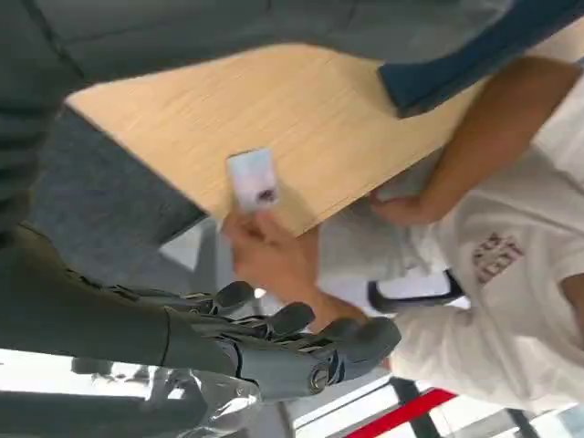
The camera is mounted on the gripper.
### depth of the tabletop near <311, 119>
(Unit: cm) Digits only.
48.1

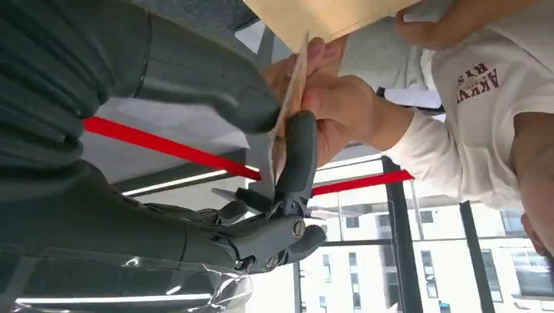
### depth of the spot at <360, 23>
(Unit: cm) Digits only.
52.4

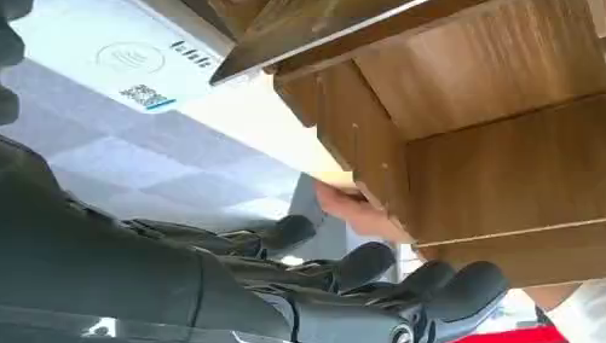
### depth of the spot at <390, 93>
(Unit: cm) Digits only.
22.9

